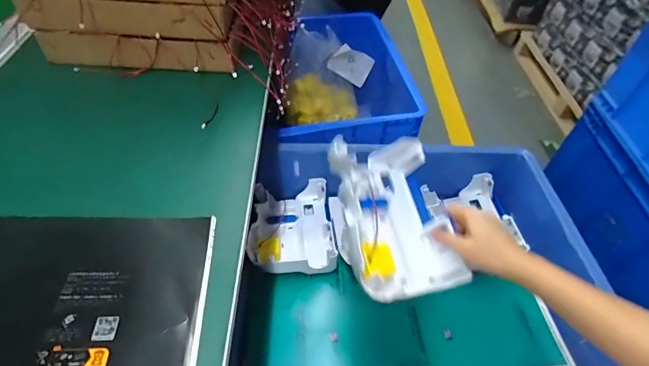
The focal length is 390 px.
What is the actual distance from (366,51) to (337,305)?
2.033ft

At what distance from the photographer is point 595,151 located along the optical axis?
2.817 ft

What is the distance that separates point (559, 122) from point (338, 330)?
1.611m

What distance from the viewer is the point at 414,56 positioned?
1.984 meters

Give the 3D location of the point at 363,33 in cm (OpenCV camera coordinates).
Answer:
(9.4, -35.9, 95.8)

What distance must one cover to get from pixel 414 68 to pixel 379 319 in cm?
156.2

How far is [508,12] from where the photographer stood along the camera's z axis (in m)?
2.089

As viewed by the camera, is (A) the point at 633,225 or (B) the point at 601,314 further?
(A) the point at 633,225

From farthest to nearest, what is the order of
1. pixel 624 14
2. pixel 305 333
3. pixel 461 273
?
1. pixel 624 14
2. pixel 305 333
3. pixel 461 273

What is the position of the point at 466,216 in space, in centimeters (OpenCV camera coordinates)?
(15.9, 3.8, 44.3)

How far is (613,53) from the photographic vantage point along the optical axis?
57.46 inches

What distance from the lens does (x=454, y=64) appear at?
1.873 metres

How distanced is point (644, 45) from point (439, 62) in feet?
4.038

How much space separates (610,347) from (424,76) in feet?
5.392

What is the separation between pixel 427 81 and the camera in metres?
1.842

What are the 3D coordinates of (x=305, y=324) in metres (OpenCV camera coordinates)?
(-0.030, 0.225, 0.609)

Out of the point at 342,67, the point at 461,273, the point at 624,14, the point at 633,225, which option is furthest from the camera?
the point at 624,14

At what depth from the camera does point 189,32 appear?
482mm

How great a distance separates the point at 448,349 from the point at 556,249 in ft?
0.776

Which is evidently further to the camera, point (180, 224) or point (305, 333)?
point (305, 333)

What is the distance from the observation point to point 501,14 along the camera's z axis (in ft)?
7.084

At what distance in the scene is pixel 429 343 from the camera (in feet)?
1.932
